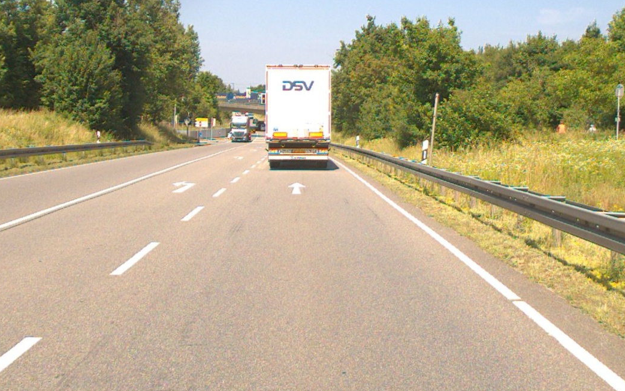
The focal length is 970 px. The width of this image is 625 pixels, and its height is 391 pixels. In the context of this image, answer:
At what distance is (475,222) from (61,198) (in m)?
9.57

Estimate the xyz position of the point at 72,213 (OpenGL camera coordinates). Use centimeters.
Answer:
(-424, -30, -1720)

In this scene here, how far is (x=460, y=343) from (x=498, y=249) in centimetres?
509

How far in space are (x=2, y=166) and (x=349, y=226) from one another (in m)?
20.5

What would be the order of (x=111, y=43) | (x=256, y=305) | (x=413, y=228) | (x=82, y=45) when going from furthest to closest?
1. (x=111, y=43)
2. (x=82, y=45)
3. (x=413, y=228)
4. (x=256, y=305)

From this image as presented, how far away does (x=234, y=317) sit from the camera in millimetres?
8091

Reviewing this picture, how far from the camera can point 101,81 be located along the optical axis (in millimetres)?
67543

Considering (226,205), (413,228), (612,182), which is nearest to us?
(413,228)

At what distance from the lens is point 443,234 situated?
46.1 feet

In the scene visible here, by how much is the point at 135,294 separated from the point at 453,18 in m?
49.0

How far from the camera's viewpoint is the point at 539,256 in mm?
11245

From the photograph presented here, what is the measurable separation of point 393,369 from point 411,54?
47.9m

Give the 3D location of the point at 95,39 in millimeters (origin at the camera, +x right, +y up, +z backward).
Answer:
(-16107, 11006, -71512)

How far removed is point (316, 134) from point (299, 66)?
2.54 m

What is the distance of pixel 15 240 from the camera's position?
13.2m

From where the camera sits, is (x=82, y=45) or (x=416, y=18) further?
(x=82, y=45)

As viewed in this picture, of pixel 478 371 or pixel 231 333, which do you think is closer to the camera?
pixel 478 371

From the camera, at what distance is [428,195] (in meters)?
22.1

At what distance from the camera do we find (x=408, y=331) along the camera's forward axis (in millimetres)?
7419

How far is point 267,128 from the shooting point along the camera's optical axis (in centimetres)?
3718

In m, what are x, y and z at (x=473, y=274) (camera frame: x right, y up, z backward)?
(1.71, -0.80, -10.35)

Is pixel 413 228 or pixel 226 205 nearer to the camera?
pixel 413 228

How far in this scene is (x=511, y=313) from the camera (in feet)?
26.7
